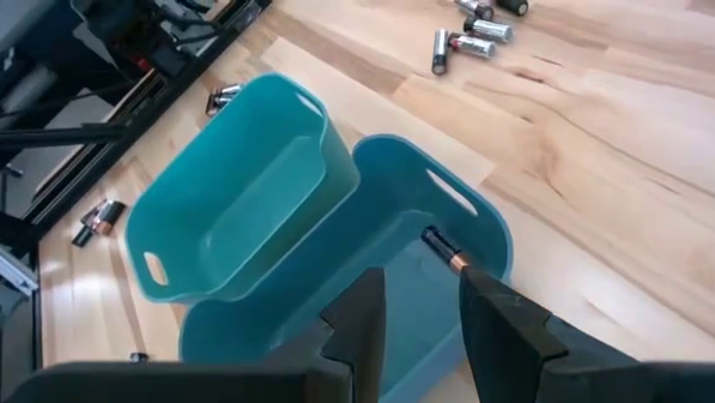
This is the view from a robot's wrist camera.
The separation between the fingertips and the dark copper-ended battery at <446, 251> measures 17.3 cm.
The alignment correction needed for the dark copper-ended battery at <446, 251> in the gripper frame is 3.6 cm right and 6.3 cm down.
